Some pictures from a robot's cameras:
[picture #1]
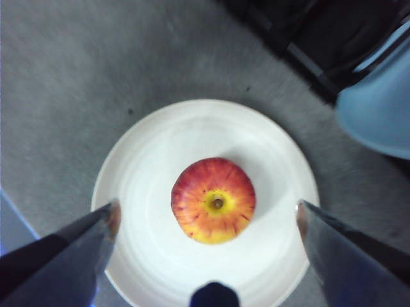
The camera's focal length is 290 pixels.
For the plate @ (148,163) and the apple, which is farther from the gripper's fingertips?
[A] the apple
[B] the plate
B
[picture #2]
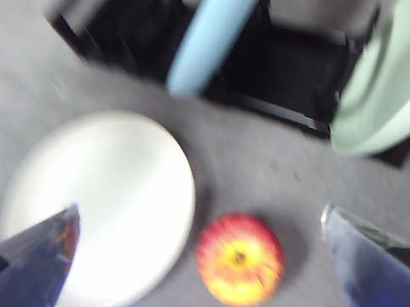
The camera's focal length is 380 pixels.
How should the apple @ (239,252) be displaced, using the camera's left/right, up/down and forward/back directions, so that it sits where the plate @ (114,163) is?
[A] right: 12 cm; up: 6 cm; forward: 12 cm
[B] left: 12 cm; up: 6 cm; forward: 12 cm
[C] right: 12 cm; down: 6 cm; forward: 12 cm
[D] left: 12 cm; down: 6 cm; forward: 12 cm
B
